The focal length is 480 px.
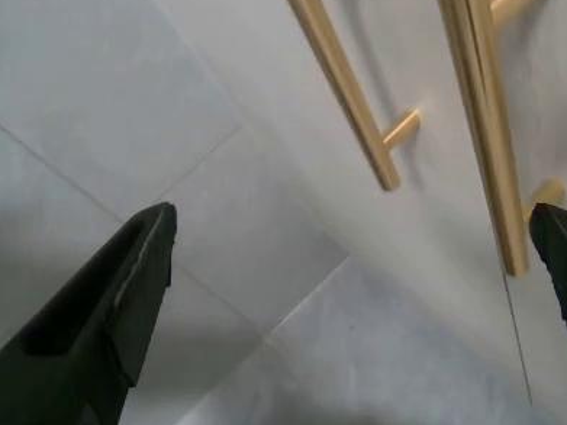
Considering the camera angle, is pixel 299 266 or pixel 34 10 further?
pixel 299 266

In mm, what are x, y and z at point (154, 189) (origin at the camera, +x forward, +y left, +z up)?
(633, 166, 30)

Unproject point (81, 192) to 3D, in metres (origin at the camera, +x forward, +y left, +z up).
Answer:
(0.589, 0.240, 0.024)

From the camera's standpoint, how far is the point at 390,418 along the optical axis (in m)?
0.729

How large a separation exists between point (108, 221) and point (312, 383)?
45.8cm

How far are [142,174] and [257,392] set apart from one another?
19.59 inches

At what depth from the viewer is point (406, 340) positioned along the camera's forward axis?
77.8 centimetres

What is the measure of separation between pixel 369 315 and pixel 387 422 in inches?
7.34

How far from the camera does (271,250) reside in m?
0.797

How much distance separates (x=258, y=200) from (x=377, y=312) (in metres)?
0.303

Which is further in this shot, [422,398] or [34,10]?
[422,398]

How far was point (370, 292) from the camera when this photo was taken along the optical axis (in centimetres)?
86.4

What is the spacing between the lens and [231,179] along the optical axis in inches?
27.22

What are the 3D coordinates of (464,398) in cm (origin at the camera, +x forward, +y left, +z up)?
(68.0, -27.3, -28.0)

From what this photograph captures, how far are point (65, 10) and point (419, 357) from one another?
0.671m

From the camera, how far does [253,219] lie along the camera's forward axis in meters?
0.746

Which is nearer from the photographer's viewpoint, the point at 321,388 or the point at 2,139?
the point at 2,139

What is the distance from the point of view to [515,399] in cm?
64.2

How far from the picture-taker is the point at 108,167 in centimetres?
58.8

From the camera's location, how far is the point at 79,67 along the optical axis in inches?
20.43

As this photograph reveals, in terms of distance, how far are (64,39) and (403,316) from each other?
635 mm
